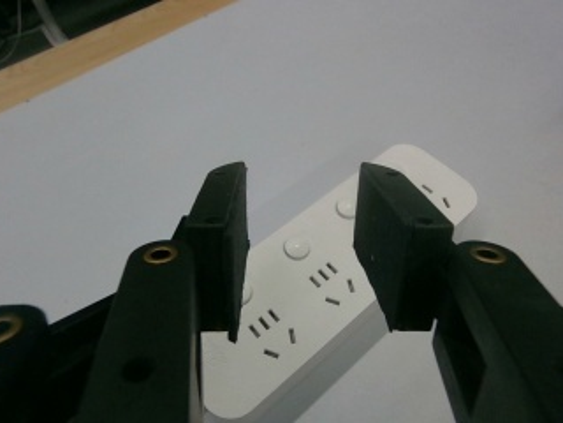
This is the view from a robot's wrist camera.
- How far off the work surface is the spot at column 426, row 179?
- 3.1 centimetres.
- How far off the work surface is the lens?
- 22.8 centimetres.
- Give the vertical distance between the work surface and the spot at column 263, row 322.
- 3.0 centimetres.
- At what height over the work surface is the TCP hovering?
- 14.2 centimetres.
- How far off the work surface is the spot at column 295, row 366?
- 3.0 centimetres.
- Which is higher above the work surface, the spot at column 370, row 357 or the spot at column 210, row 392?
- The spot at column 210, row 392.
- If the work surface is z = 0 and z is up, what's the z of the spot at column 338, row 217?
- 3.1 centimetres.
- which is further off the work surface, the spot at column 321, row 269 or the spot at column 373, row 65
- The spot at column 321, row 269.
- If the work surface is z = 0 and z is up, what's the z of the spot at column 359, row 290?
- 3.1 centimetres.
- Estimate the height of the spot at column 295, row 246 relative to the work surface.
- 3.3 centimetres.
